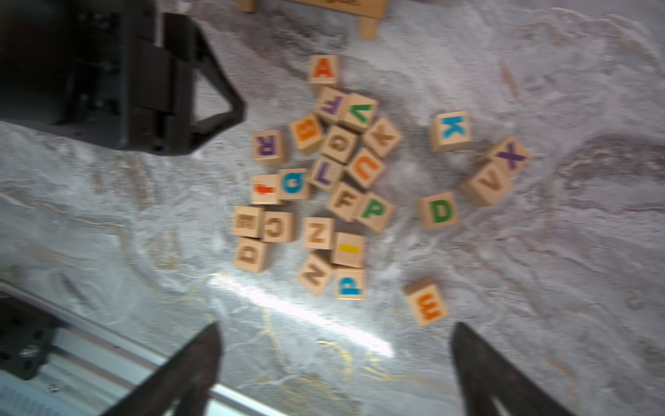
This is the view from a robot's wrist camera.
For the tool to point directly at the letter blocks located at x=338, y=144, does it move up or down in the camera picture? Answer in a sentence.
Going by the hand-eye camera, the hand must shift toward the letter blocks located at x=338, y=144 up.

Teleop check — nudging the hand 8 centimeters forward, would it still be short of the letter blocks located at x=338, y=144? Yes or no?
yes

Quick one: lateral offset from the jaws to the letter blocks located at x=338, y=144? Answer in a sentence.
The horizontal offset in the image from the tool tip to the letter blocks located at x=338, y=144 is 0.4 centimeters right.

